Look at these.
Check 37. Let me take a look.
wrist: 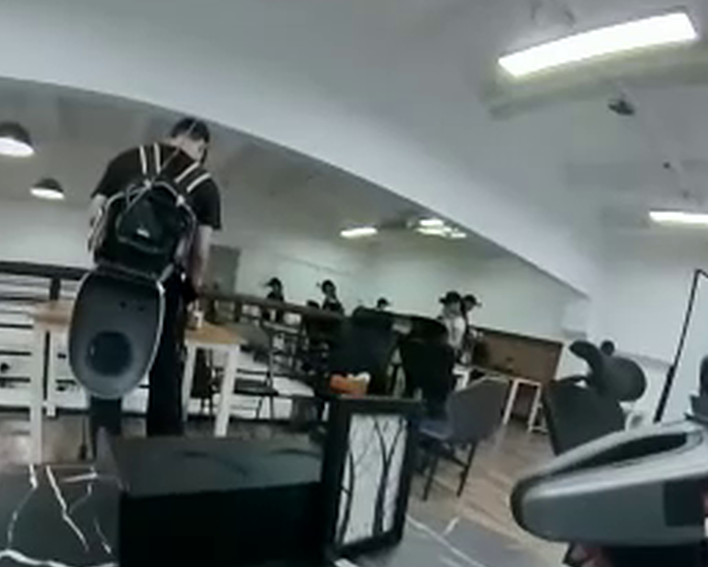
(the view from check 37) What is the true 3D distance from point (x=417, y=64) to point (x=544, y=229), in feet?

around 7.8 ft

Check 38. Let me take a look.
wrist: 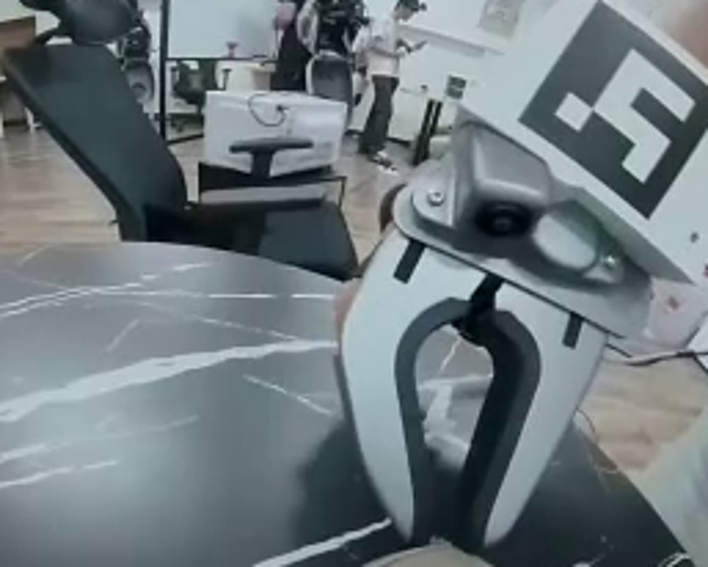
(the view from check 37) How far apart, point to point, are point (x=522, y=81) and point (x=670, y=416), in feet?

around 10.5 ft

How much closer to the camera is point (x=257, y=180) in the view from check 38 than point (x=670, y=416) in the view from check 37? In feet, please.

1.9 ft

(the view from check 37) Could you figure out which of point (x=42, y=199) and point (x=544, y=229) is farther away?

point (x=544, y=229)

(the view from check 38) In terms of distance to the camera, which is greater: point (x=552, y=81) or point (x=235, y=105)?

point (x=235, y=105)

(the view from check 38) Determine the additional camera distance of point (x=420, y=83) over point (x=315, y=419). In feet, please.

around 14.2 ft

